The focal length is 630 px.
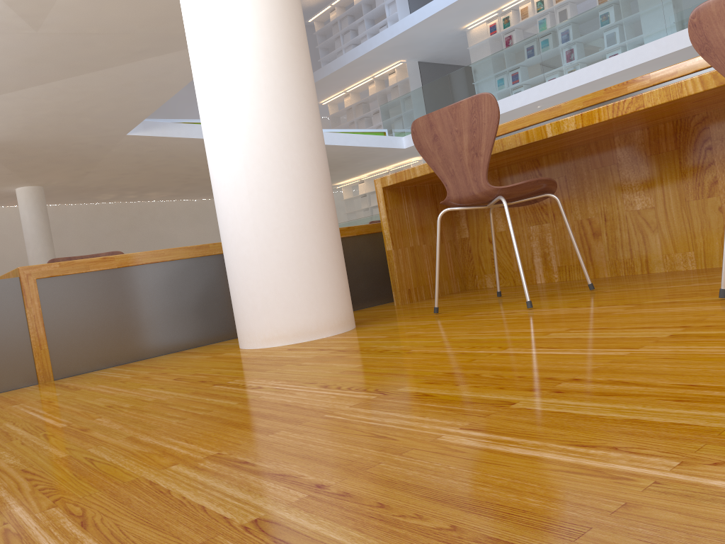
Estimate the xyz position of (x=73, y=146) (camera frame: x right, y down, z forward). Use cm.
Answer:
(-409, -177, 891)

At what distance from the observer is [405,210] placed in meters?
2.99

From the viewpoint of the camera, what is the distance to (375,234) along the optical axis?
319 cm

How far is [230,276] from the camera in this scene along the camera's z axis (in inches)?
86.4

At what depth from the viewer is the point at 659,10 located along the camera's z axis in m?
7.95

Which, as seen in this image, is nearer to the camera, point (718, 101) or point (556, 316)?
point (556, 316)

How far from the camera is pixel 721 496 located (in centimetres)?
51

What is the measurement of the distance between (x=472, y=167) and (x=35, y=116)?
23.0 ft

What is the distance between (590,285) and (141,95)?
265 inches

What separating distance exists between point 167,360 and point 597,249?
176 centimetres

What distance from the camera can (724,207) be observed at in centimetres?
221

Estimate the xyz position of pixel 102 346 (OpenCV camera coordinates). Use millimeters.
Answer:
(-961, 276, 2319)

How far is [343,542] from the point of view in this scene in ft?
1.79

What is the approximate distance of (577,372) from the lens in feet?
3.36

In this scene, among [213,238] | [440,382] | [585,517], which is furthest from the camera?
[213,238]

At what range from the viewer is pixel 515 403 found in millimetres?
899

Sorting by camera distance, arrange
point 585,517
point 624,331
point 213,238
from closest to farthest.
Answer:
point 585,517, point 624,331, point 213,238

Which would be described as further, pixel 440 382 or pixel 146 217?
pixel 146 217

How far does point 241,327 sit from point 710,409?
167 centimetres

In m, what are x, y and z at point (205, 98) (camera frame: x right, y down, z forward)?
(-0.54, -0.59, 2.14)

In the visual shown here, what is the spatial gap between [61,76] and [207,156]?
5.27 meters

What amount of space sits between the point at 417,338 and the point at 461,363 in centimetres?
47

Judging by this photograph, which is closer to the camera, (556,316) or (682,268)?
(556,316)
